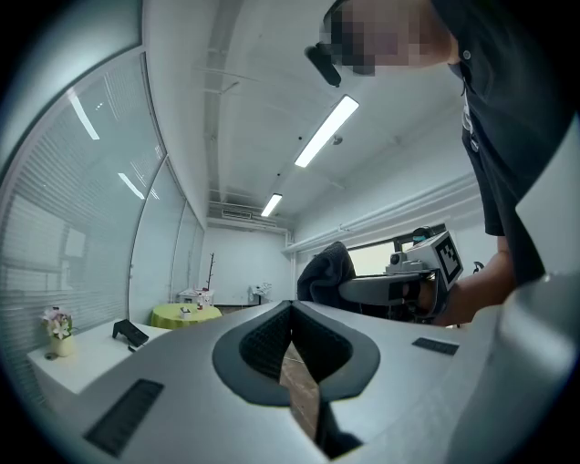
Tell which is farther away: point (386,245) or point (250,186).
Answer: Point (250,186)
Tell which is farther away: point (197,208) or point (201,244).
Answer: Point (201,244)
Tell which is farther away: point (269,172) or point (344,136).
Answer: Point (269,172)
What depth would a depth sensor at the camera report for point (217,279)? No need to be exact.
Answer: Around 3.5 m
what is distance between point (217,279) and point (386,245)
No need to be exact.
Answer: Around 4.2 m
